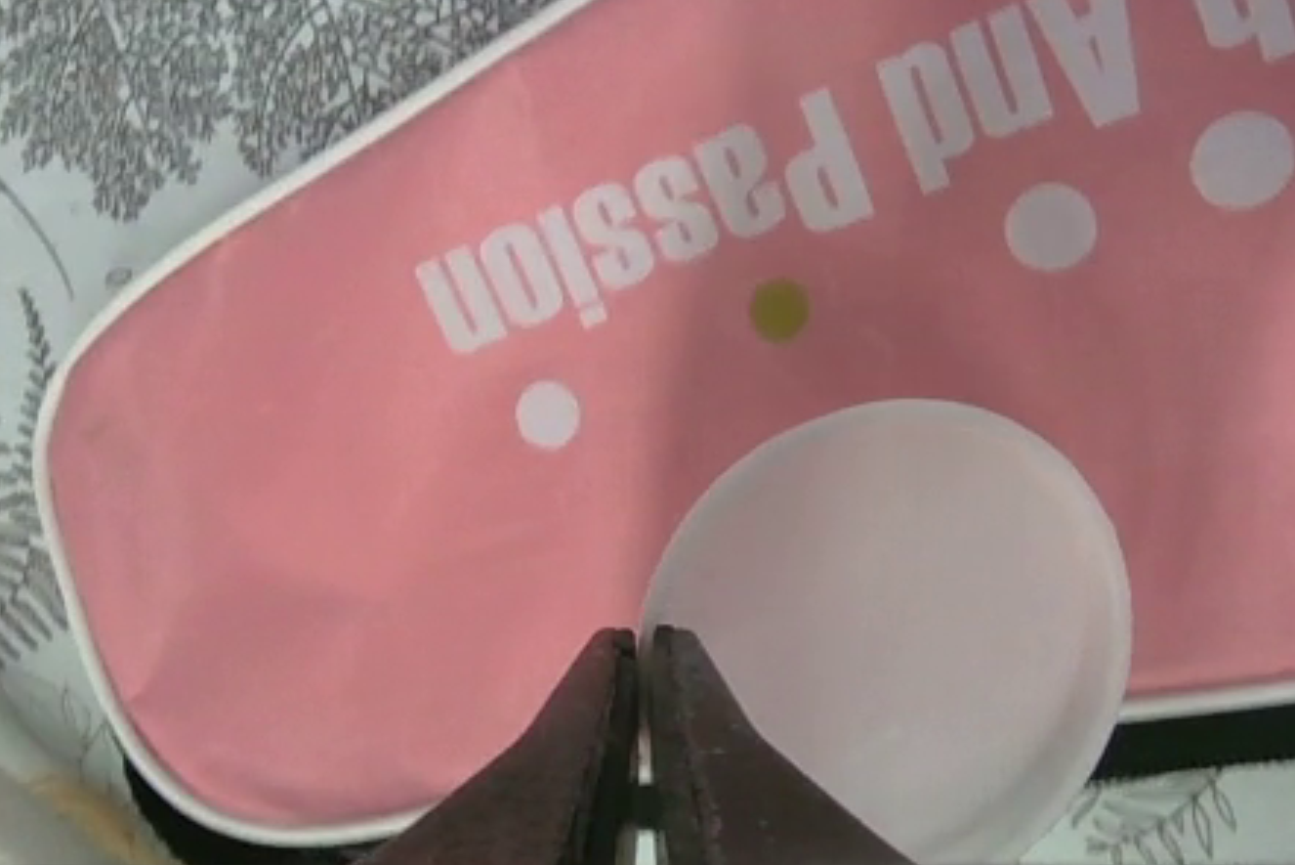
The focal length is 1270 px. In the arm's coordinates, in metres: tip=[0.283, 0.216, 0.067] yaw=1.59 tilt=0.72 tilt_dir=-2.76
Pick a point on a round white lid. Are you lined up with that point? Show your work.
Round white lid: pixel (895, 608)
Going straight down, the gripper lands at: (743, 560)
Error right in the image ≈ 0.027 m
Error up in the image ≈ 0.005 m, after correcting for the viewing angle (in raw pixels, the point is below the landing spot)
Image right, in the arm's axes = (cos(yaw), sin(yaw)) = (cos(1.59), sin(1.59)) = (-0.019, 1.000)
Image up, in the arm's axes = (-sin(yaw), cos(yaw)) = (-1.000, -0.019)
Move = error right × image right + error up × image up = 0.027 × (-0.019, 1.000) + 0.005 × (-1.000, -0.019) = (-0.006, 0.027) m
New position = tip + move = (0.283, 0.216) + (-0.006, 0.027) = (0.277, 0.243) m
Length of the move = √((-0.006)² + 0.027²) = 0.028 m
Lined up (within 0.02 m)? 0.028 ≥ 0.02, so no
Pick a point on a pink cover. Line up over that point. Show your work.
Pink cover: pixel (1038, 54)
Going straight down, the gripper lands at: (743, 560)
Error right in the image ≈ 0.039 m
Error up in the image ≈ 0.072 m
Image right, in the arm's axes = (cos(yaw), sin(yaw)) = (cos(1.59), sin(1.59)) = (-0.019, 1.000)
Image up, in the arm's axes = (-sin(yaw), cos(yaw)) = (-1.000, -0.019)
Move = error right × image right + error up × image up = 0.039 × (-0.019, 1.000) + 0.072 × (-1.000, -0.019) = (-0.073, 0.038) m
New position = tip + move = (0.283, 0.216) + (-0.073, 0.038) = (0.210, 0.254) m
Length of the move = √((-0.073)² + 0.038²) = 0.082 m
Lined up before the move (within 0.02 m)? 0.082 ≥ 0.02, so no
